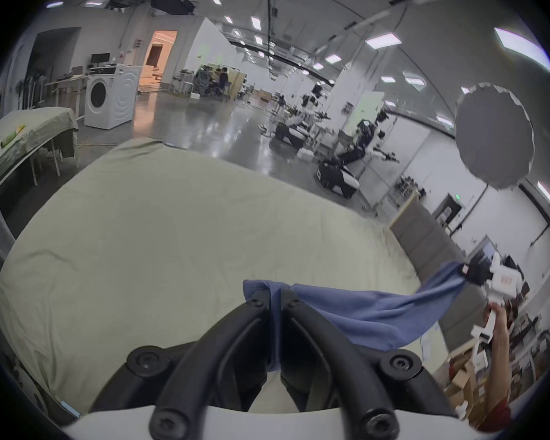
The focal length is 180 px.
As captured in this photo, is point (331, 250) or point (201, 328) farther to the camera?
point (331, 250)

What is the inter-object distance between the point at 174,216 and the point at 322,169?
2.496 m

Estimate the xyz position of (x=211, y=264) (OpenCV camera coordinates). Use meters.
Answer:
(-0.173, 0.122, 0.448)

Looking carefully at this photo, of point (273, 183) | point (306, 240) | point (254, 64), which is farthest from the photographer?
point (254, 64)

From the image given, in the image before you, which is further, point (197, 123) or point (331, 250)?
point (197, 123)

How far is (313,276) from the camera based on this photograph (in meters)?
0.579

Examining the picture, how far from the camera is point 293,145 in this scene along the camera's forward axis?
376.0 cm

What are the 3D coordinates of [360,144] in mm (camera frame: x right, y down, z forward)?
(1328, -1180, 2377)

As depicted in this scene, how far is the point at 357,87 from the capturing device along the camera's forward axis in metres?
4.327

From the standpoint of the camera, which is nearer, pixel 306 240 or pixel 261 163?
pixel 306 240

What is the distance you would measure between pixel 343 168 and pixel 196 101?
14.825 feet

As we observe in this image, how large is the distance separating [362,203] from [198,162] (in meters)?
2.997

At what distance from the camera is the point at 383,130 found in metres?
2.882

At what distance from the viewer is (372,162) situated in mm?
3089

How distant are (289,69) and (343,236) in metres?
7.537

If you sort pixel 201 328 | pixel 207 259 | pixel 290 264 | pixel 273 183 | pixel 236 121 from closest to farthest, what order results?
pixel 201 328
pixel 207 259
pixel 290 264
pixel 273 183
pixel 236 121

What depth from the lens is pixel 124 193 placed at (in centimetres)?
46.3

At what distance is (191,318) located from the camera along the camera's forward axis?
32.4cm

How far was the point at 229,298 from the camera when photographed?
402 mm

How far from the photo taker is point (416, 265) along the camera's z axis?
3.173 feet

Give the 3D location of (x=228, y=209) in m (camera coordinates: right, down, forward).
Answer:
(-0.176, -0.038, 0.645)

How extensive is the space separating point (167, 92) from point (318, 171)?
5616 millimetres

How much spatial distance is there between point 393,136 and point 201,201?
3555 millimetres
